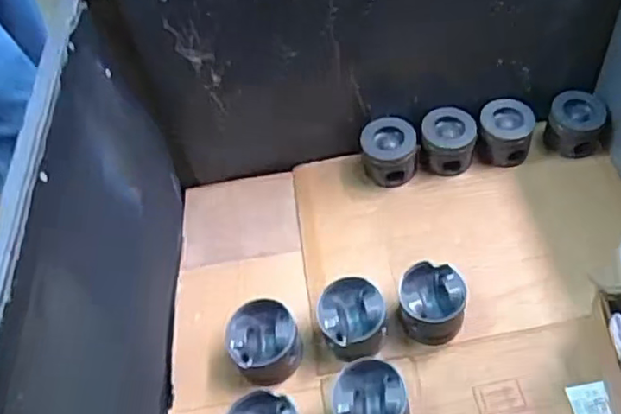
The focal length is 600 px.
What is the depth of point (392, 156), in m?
0.929
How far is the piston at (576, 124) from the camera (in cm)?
99.7
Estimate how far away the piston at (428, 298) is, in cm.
80.3
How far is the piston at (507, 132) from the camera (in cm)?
99.2
